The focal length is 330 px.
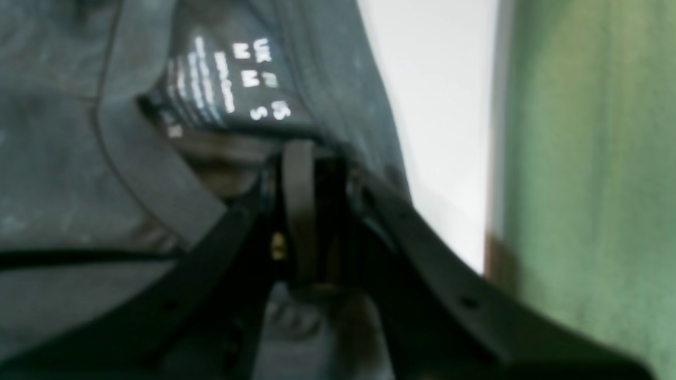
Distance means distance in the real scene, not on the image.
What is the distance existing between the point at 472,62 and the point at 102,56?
0.445 ft

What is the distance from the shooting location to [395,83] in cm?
12.5

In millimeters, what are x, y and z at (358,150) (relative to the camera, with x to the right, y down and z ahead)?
(7, -13, 114)

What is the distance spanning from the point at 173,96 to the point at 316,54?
0.052 m

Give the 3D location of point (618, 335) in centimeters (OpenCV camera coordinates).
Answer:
(10.1, 5.2, 12.1)

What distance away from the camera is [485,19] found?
0.425ft

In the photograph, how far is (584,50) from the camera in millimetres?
122

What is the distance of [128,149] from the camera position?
0.113m

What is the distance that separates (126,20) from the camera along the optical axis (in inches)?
4.39

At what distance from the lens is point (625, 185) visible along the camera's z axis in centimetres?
12.2

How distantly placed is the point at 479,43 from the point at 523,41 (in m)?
0.015

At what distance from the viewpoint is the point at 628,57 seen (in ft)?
0.400

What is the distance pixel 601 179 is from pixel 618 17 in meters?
0.059

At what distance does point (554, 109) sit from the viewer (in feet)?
0.398

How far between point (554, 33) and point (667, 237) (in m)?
0.084

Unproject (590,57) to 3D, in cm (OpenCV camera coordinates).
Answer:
(9.1, -4.8, 12.2)

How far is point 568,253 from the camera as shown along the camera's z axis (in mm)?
121

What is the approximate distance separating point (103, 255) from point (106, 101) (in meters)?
0.054
